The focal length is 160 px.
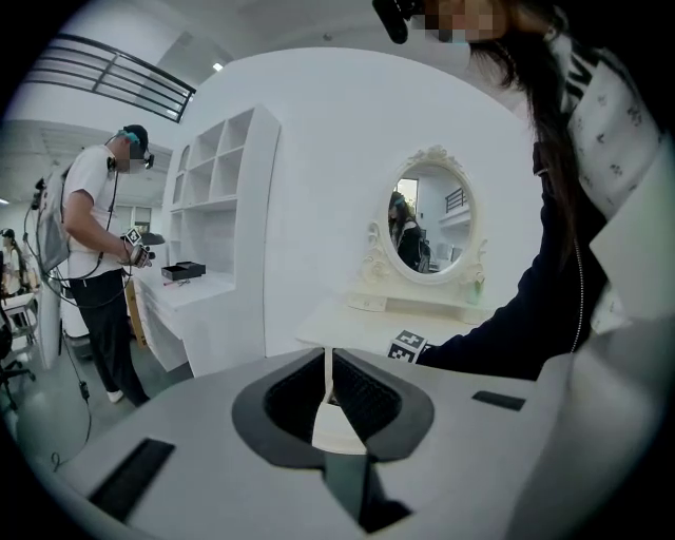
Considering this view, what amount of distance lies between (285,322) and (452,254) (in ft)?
3.533

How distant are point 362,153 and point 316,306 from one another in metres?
0.897

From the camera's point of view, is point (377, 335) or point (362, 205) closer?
point (377, 335)

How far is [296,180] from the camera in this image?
877mm

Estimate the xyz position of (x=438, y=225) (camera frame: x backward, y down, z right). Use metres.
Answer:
(-0.711, -0.225, 0.526)

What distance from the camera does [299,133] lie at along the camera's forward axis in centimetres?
83.4

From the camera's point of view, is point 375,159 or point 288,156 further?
point 288,156

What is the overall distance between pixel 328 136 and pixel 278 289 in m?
0.998

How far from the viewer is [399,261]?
742 mm

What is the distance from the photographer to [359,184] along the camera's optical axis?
76.4 cm

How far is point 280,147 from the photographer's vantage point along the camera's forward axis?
2.908 feet

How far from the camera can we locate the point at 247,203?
79.2cm

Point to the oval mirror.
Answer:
(426,222)

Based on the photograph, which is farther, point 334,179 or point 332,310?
point 334,179

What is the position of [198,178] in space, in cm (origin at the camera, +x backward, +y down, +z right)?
(-90.2, -70.0, -104.6)

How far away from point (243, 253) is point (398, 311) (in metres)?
0.878

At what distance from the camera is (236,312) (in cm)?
84.6

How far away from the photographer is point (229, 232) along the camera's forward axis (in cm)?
106.6
